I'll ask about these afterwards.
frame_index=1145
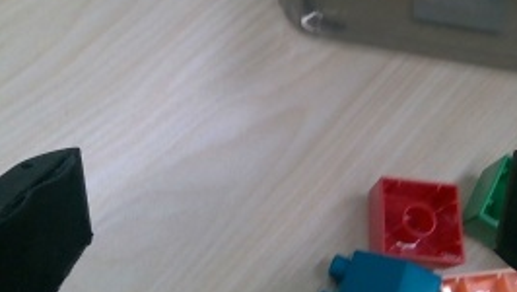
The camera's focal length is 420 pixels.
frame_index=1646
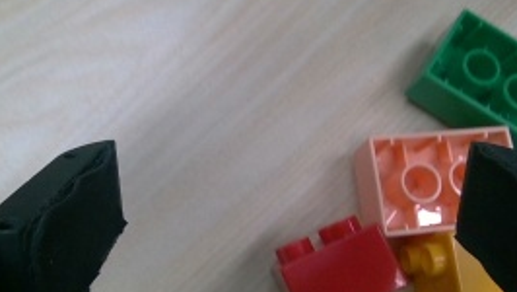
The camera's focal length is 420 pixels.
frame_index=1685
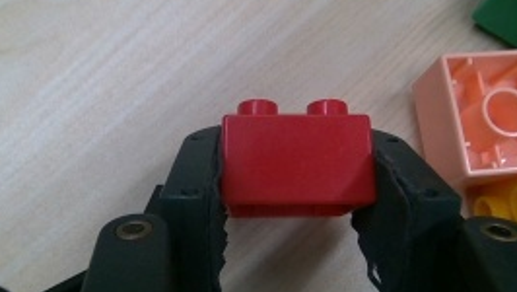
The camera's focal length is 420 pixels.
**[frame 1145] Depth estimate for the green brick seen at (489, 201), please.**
Somewhere near 16.9 cm.

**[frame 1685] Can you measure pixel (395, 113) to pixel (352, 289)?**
About 5.3 cm.

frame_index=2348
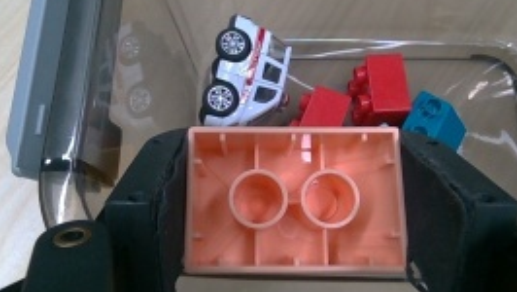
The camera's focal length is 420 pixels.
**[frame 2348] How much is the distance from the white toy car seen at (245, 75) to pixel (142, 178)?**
Somewhere around 13.3 cm.

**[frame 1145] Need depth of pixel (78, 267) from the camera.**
It's about 17.7 cm away.

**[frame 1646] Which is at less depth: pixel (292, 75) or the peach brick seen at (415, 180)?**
Going with the peach brick seen at (415, 180).

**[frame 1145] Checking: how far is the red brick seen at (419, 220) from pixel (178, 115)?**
Straight line: 11.9 cm.

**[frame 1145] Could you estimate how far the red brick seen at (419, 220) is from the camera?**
17.1 cm from the camera.

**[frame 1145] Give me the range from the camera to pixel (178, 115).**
Its depth is about 20.7 cm.

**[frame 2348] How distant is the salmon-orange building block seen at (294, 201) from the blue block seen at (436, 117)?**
My estimate is 14.2 cm.

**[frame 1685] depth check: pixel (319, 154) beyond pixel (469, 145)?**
no

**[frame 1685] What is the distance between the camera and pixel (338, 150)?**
8.6 cm from the camera.

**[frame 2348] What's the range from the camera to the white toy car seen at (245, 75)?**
Roughly 20.5 cm from the viewpoint.

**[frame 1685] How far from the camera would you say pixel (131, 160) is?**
I'd say 12.2 cm.

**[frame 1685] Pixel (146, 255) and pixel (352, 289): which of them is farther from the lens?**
Pixel (352, 289) is the more distant one.

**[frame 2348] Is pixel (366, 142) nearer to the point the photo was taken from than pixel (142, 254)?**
no

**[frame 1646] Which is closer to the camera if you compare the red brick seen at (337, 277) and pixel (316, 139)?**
The red brick seen at (337, 277) is nearer the lens.

